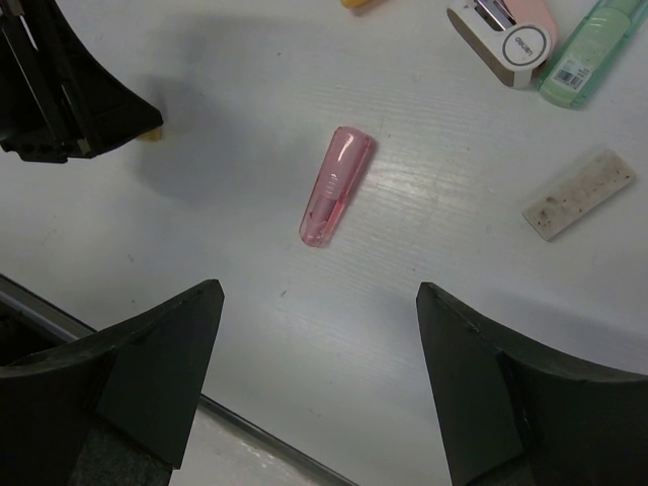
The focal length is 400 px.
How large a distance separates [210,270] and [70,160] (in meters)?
0.21

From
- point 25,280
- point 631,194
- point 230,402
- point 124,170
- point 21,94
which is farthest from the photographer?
point 25,280

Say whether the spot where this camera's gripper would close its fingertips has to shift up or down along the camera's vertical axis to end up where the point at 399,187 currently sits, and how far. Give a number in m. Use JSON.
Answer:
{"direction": "up", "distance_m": 0.053}

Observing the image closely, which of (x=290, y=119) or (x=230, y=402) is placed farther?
(x=230, y=402)

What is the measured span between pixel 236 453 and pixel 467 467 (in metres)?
0.27

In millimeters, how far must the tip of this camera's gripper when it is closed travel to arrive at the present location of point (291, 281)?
148

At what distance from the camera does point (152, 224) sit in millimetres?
351

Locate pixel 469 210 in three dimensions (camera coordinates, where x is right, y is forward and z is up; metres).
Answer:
(0.084, 0.244, 0.019)

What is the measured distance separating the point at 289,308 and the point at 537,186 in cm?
18.4

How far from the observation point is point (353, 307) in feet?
0.90

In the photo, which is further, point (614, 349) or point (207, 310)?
point (614, 349)

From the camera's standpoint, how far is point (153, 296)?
35.2 cm

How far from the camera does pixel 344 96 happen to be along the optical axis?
10.86 inches

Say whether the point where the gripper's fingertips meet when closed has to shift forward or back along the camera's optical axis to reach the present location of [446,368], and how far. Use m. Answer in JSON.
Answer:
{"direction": "back", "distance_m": 0.037}

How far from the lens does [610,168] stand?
205 millimetres

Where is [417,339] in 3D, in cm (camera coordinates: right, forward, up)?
(5.5, 25.8, -6.4)

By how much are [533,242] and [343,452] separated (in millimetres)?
191

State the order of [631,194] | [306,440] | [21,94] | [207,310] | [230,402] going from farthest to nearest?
[230,402]
[306,440]
[21,94]
[631,194]
[207,310]

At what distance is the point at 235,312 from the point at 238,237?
6.0 cm

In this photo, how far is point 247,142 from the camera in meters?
0.31

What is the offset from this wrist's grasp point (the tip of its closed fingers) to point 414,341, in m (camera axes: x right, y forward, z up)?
(0.059, 0.109, -0.047)

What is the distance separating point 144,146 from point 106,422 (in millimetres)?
327

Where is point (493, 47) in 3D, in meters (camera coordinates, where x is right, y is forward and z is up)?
(0.087, 0.212, 0.104)

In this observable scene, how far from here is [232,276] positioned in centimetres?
31.6

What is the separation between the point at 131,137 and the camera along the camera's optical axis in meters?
0.30

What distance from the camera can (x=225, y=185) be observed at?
12.52 inches
